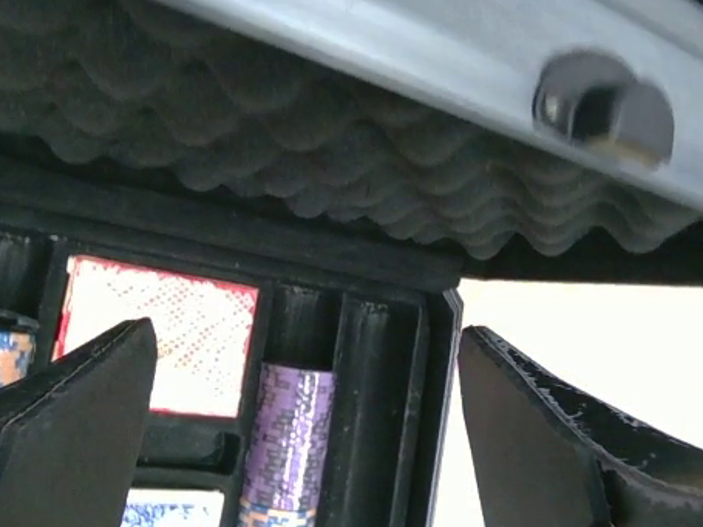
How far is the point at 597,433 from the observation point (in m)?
0.087

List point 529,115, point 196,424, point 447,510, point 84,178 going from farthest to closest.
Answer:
point 447,510
point 196,424
point 84,178
point 529,115

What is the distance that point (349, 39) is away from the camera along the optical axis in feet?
0.310

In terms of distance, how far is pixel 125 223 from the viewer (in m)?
0.300

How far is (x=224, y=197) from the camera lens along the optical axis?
0.315 m

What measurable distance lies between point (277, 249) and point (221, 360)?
0.202 ft

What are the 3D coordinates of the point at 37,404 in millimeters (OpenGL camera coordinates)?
(-44, -20, -94)

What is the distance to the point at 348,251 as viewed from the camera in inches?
13.55

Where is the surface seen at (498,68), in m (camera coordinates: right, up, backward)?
(0.024, 0.032, -0.107)

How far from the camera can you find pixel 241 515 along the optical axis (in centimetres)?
33.6

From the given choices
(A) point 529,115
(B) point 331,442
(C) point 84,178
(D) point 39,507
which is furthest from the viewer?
(B) point 331,442

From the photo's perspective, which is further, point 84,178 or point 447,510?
point 447,510

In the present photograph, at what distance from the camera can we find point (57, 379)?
10.5 cm

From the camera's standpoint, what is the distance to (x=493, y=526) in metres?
0.119

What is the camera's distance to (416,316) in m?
0.388

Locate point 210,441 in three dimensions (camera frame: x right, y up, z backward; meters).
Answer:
(-0.071, -0.089, -0.339)

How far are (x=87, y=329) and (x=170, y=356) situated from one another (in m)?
0.041

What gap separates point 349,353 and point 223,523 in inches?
4.38

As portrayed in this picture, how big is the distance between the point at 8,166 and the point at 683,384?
543 millimetres

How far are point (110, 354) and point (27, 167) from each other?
196 millimetres

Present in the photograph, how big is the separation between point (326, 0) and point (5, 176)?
0.233 metres

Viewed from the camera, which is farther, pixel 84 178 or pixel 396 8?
pixel 84 178
